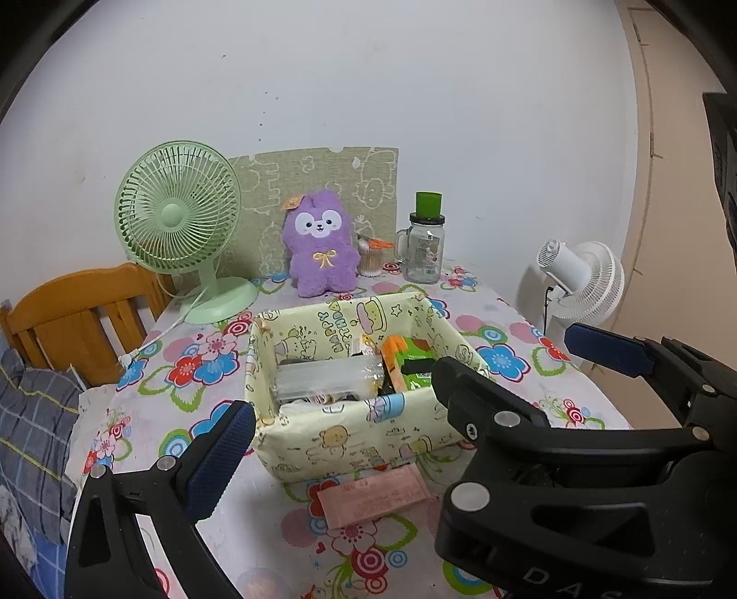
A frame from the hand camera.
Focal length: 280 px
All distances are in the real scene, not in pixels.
what is distance between the point at [383, 355] and the point at [372, 259]
347 millimeters
what is distance between the point at [151, 464] and the point at [330, 523]
210 millimeters
what is distance between the point at [409, 310] and the point at [325, 417]
192 millimeters
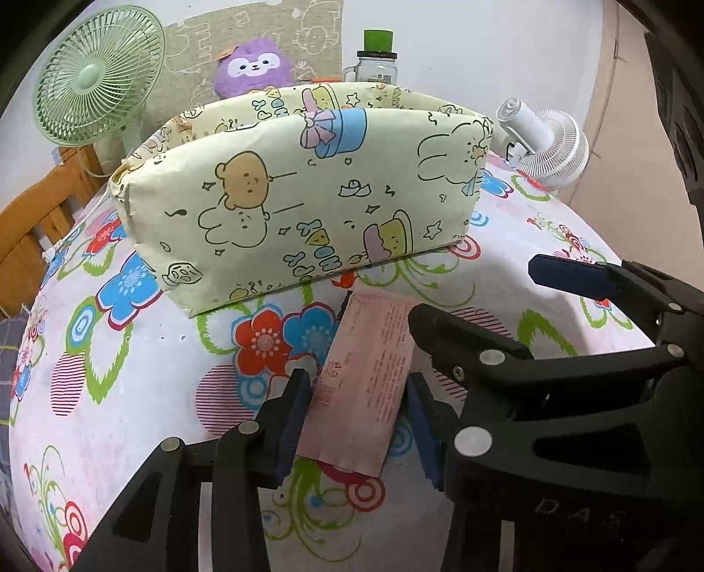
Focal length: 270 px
what is distance between the point at [552, 136] and the point at [369, 491]
836 millimeters
what is distance between the point at [369, 319] and the point at [247, 228]
73 millimeters
what is distance between the point at [233, 204] and the point at [447, 415]
110 millimeters
